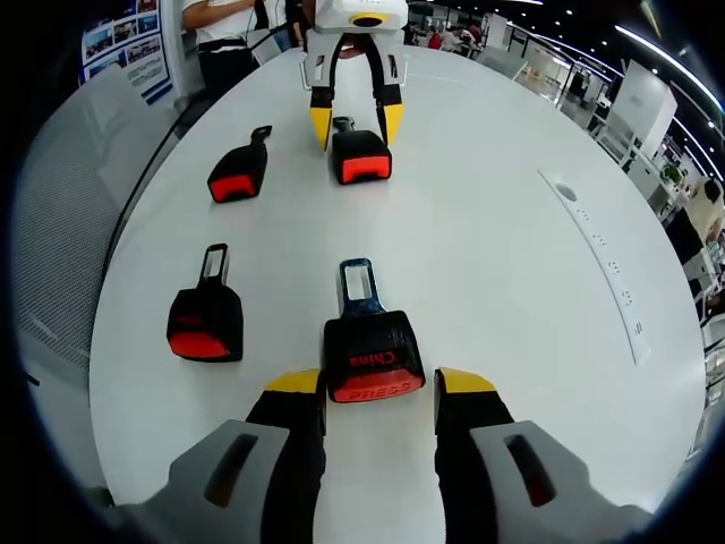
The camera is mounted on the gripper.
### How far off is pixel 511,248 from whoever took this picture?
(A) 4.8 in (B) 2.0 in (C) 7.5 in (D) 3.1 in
C

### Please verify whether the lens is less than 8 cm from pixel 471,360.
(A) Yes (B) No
B

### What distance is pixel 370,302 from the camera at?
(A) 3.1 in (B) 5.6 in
B

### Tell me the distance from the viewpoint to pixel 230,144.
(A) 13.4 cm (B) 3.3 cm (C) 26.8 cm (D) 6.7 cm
C

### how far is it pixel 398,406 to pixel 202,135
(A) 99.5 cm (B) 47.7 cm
B

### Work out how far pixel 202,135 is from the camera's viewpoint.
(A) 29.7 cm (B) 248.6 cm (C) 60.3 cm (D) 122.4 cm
A

